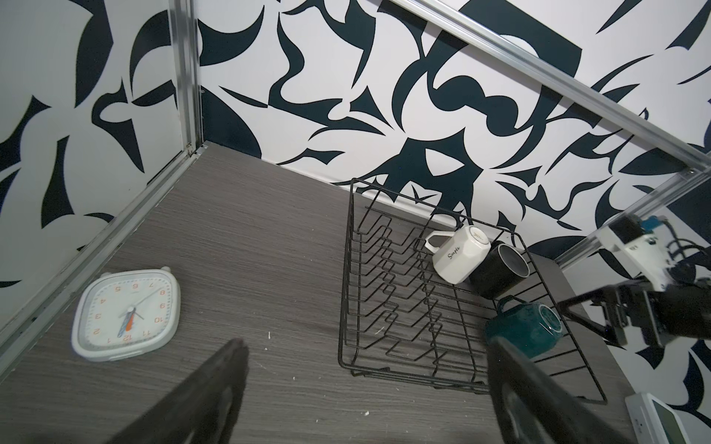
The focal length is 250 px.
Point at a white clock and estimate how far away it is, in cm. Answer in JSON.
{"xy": [127, 315], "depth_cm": 29.8}
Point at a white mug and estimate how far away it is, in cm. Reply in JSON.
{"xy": [460, 255], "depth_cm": 51.2}
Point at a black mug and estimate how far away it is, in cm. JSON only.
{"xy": [502, 270], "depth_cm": 51.9}
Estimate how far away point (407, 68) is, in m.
0.519
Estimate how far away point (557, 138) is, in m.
0.614
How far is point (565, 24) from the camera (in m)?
0.465
